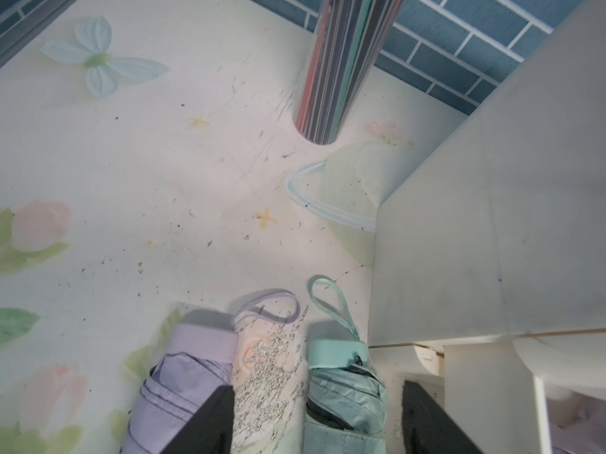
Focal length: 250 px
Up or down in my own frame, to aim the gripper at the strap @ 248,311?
down

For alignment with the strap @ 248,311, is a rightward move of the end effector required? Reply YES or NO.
NO

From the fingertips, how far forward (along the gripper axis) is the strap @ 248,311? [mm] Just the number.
127

